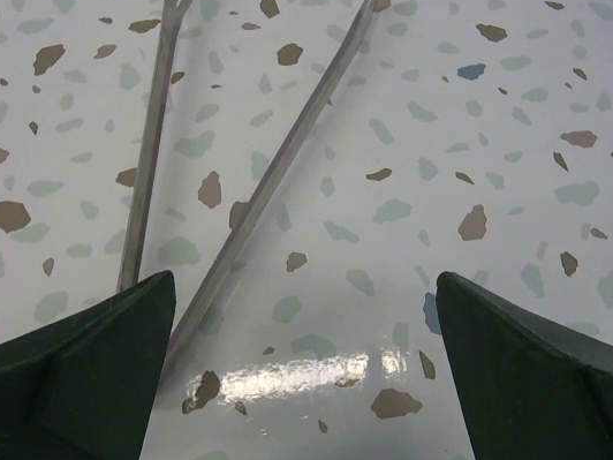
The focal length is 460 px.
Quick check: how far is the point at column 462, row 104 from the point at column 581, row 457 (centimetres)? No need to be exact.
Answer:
roughly 22cm
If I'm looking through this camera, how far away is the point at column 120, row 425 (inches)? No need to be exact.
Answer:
roughly 4in
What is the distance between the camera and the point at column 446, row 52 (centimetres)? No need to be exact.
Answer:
roughly 28cm
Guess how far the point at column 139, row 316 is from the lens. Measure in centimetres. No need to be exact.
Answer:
roughly 12cm
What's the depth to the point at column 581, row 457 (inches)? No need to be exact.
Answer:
roughly 3in
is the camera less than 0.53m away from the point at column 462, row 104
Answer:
yes
